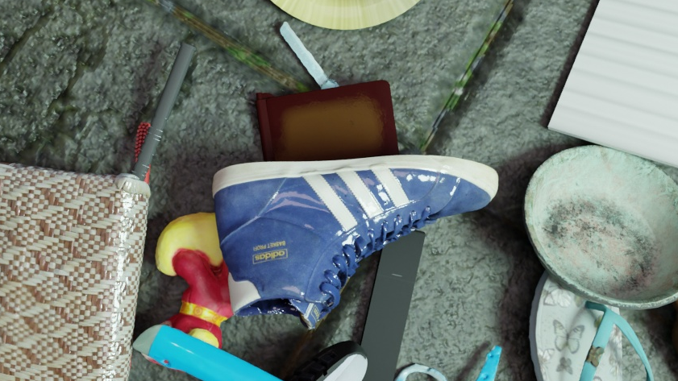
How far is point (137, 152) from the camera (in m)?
0.610
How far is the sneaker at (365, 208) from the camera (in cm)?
57.8
